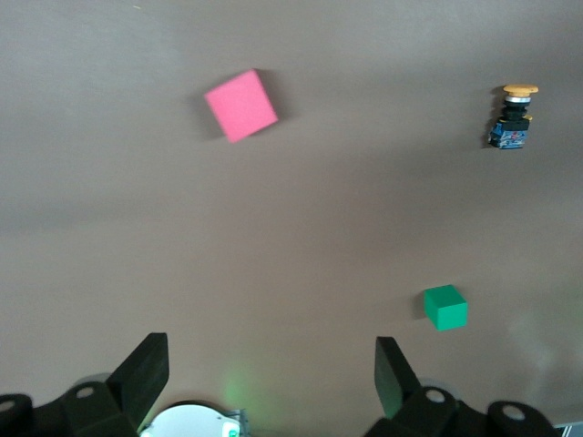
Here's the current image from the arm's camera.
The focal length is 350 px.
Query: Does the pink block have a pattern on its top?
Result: No, its top looks plain pink with no visible pattern.
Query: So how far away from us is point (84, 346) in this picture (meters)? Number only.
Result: 0.579
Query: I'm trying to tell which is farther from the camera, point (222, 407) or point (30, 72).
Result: point (222, 407)
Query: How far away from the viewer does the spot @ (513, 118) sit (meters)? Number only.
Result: 0.463
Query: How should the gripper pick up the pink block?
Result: Line the jaws up with two opposite sides of the block and close them gently.
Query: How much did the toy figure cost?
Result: Can't tell from the photo.
